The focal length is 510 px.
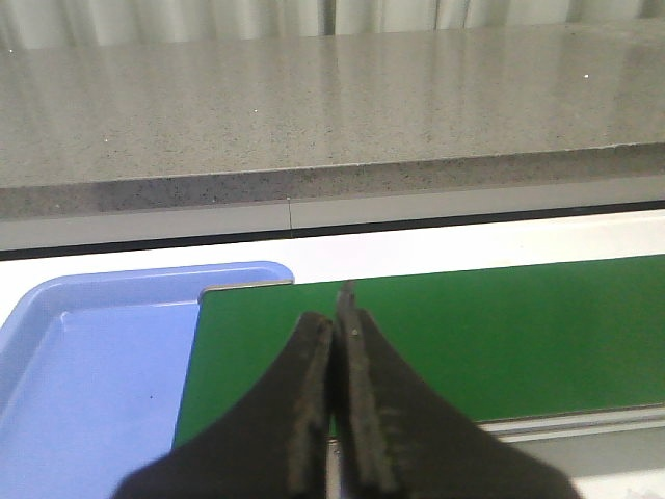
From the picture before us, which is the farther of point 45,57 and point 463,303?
point 45,57

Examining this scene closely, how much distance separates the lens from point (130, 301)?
20.49 inches

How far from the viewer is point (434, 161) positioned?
582mm

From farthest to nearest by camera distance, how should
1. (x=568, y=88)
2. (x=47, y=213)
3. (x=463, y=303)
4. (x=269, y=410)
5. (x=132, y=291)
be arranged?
(x=568, y=88)
(x=47, y=213)
(x=132, y=291)
(x=463, y=303)
(x=269, y=410)

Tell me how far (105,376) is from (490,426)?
1.055 feet

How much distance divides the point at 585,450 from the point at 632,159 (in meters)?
0.384

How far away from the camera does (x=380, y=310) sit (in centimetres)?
40.9

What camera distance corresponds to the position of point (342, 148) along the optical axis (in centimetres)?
61.6

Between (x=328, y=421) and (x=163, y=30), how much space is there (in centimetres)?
118.6

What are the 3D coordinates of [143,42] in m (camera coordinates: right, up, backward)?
(-0.417, 0.405, -1.129)

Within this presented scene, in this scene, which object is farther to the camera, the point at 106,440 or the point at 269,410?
the point at 106,440

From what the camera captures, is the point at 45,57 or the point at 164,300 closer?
the point at 164,300

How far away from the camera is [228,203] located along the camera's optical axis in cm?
58.9

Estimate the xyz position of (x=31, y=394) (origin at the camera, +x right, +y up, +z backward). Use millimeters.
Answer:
(-254, -141, -432)

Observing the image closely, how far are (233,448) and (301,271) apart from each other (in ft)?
1.637

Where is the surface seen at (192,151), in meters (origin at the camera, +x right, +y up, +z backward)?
(-0.170, 0.091, -0.617)

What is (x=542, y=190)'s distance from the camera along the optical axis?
2.040 feet

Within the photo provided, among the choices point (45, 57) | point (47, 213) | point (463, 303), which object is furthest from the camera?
point (45, 57)

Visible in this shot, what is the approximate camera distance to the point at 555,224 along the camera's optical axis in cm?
62.2

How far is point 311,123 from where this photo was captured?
27.11 inches

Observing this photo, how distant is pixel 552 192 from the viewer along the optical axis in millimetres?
625

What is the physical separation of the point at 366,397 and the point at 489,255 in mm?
526

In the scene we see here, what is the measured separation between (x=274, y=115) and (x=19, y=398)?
0.451 meters
